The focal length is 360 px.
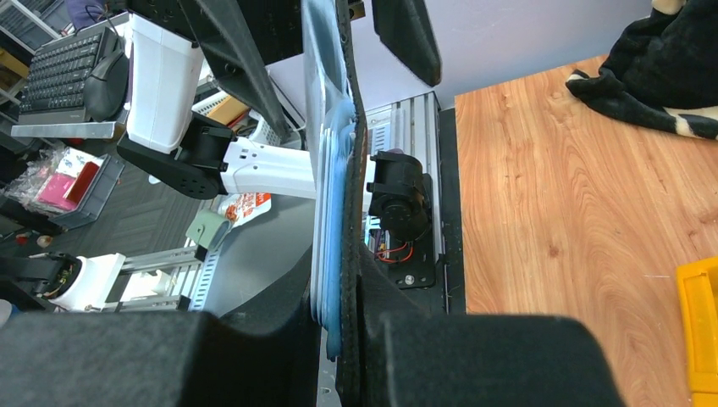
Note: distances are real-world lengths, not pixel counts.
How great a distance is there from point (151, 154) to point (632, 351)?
566mm

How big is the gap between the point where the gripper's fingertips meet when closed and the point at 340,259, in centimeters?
5.7

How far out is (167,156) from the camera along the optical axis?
1.393 ft

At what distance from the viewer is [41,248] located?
125.80 inches

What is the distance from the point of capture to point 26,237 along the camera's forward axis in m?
3.364

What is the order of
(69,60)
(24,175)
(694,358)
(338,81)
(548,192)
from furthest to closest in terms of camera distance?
1. (24,175)
2. (69,60)
3. (548,192)
4. (694,358)
5. (338,81)

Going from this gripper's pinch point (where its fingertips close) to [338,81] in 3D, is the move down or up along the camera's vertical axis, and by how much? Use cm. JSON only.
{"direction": "up", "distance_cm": 5.4}

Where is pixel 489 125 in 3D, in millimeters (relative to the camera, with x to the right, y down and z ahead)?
(231, -131, 626)

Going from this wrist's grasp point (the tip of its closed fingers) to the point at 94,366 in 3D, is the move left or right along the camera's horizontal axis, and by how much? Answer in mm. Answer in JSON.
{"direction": "left", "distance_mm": 16}

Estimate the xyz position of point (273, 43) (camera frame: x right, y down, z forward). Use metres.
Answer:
(-0.047, -0.090, 0.208)

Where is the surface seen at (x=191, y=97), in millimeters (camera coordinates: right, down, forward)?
(-168, -106, 372)

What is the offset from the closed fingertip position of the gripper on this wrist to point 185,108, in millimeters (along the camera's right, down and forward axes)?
(-172, -117, 232)

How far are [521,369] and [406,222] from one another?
468mm

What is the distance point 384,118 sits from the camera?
2.487 ft

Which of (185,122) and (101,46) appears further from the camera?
(101,46)

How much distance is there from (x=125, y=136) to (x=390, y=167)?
316 mm

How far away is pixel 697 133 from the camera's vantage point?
1.468 ft

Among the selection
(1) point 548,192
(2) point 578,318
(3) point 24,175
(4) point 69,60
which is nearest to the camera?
(2) point 578,318

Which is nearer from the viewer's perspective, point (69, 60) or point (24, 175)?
point (69, 60)

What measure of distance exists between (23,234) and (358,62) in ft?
13.626

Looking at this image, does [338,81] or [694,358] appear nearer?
[338,81]

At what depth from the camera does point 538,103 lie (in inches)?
23.81

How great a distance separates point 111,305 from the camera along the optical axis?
805mm

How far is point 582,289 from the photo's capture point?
42.8 cm

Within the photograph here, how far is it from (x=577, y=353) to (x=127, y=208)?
3365 millimetres

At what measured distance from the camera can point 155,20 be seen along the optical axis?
28.2 centimetres

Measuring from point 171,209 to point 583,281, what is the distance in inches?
103.04
